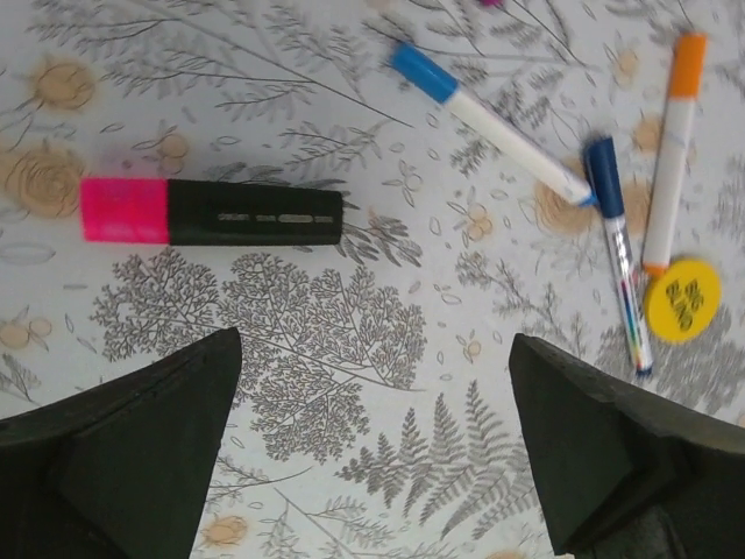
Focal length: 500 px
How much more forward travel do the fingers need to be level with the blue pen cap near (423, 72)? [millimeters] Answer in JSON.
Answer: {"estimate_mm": 128}
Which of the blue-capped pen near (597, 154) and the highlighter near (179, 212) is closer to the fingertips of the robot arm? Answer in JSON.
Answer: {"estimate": "highlighter"}
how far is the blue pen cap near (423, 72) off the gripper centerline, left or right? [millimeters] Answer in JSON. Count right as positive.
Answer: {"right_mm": 21}
